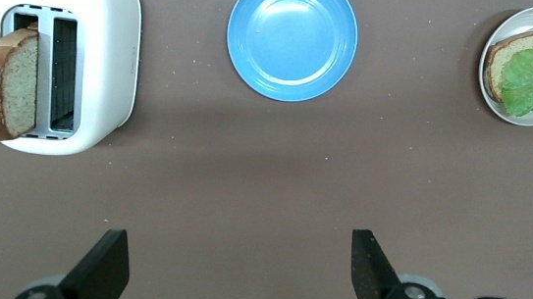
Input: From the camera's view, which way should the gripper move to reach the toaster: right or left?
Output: Left.
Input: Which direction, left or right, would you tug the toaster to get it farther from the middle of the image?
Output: Left.
